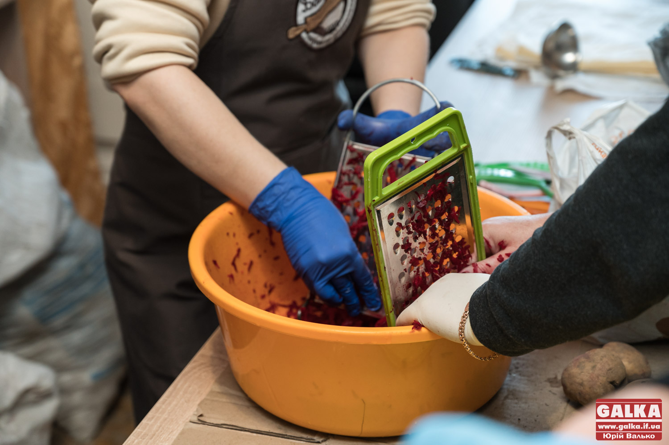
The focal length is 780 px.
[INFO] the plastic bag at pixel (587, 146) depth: 103.3 centimeters
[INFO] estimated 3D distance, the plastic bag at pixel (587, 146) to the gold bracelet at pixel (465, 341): 39.5 centimeters
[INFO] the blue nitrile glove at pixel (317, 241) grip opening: 8.8 centimeters
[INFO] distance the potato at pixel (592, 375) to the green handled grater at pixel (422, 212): 25.6 centimeters
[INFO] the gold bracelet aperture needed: 0.4 centimeters
